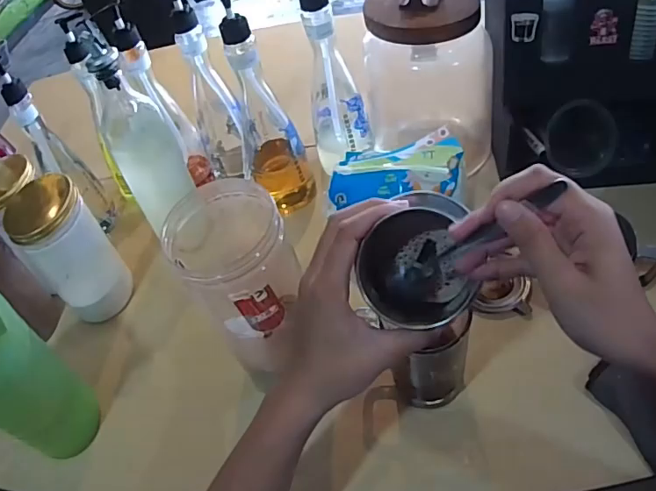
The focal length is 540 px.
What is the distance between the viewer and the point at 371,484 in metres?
0.43

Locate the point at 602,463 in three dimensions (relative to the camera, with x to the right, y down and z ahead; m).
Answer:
(0.237, 0.194, 0.401)

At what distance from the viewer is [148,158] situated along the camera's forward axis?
21.26 inches

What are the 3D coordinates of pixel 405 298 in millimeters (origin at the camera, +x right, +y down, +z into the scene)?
(52, 36, 355)

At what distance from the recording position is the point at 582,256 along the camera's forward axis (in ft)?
0.83

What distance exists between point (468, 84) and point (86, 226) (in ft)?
1.65

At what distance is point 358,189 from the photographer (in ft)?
1.85

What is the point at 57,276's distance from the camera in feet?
1.76

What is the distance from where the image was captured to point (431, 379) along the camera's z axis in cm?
44.3

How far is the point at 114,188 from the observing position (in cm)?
71.9

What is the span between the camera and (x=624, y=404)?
0.41 meters

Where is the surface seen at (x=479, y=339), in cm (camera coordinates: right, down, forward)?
(14.3, 9.0, 49.2)

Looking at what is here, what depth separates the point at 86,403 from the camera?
1.645 feet
